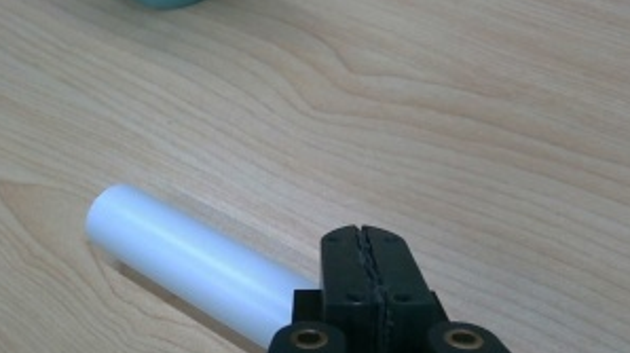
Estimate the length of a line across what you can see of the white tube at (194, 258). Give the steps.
Real span ≈ 2.4 cm
Edges: (174, 295), (210, 230)
Span in the image = √((210 - 174)² + (295 - 230)²) = 74 px
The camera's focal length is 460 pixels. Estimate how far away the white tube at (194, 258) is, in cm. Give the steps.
Depth = focal length × real span / span in the image = 460 × 2.4 / 74 = 14.9 cm
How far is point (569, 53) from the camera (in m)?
0.190
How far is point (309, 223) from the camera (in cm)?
16.9
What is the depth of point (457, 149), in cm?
17.6
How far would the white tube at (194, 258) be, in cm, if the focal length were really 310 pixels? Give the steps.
Depth = focal length × real span / span in the image = 310 × 2.4 / 74 = 10.1 cm
